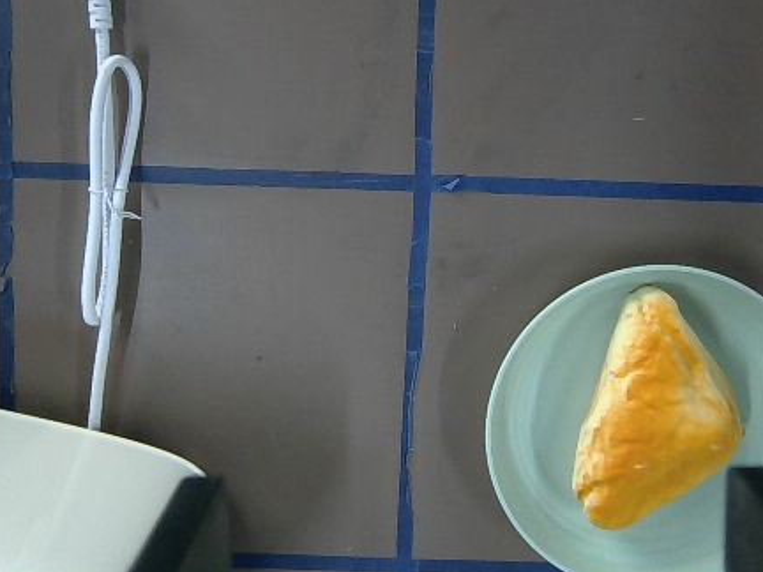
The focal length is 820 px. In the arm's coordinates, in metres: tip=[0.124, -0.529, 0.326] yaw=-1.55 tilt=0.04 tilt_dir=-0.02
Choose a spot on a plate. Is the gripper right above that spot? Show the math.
Plate: pixel (672, 553)
Where the gripper would land: (432, 263)
Error right in the picture: about 0.142 m
Error up in the picture: about -0.181 m
Picture right, in the arm's axes = (cos(yaw), sin(yaw)) = (cos(-1.55), sin(-1.55)) = (0.021, -1.000)
Picture up, in the arm's axes = (-sin(yaw), cos(yaw)) = (1.000, 0.021)
Move = error right * picture right + error up * picture up = 0.142 * (0.021, -1.000) + (-0.181) * (1.000, 0.021) = (-0.178, -0.146) m
Target = tip + move = (0.124, -0.529) + (-0.178, -0.146) = (-0.054, -0.675) m
Distance to move = sqrt((-0.178)^2 + (-0.146)^2) = 0.230 m
Lined up (within 0.02 m)? 0.230 >= 0.02, so no
